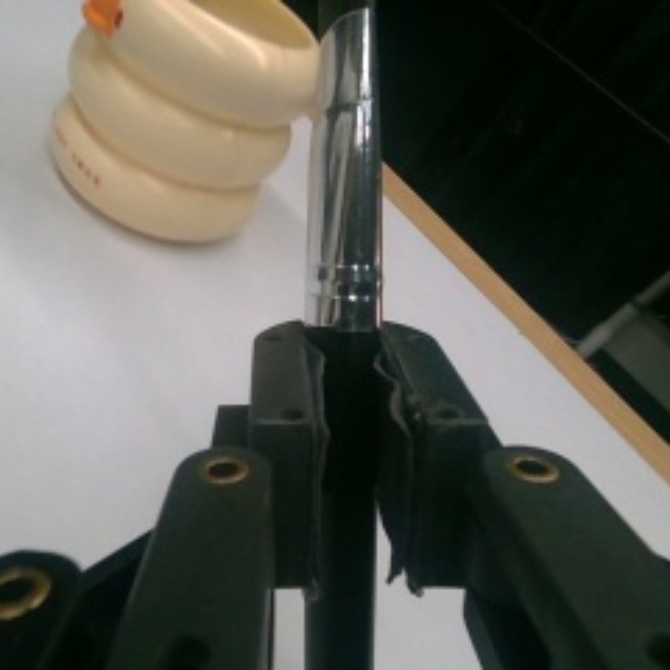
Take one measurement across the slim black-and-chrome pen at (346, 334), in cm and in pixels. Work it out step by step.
Physical size ≈ 1.2 cm
Endpoints: (308, 334), (378, 334)
Size in the image = 378 − 308 = 70 px
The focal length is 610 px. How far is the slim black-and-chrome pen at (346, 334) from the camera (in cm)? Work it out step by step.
Distance = focal length × physical size / size in the image = 610 × 1.2 / 70 = 10.5 cm
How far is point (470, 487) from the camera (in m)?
0.072
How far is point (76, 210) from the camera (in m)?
0.269
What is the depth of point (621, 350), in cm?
161.2
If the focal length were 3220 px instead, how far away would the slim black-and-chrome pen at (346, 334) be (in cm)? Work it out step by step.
Distance = focal length × physical size / size in the image = 3220 × 1.2 / 70 = 55.2 cm
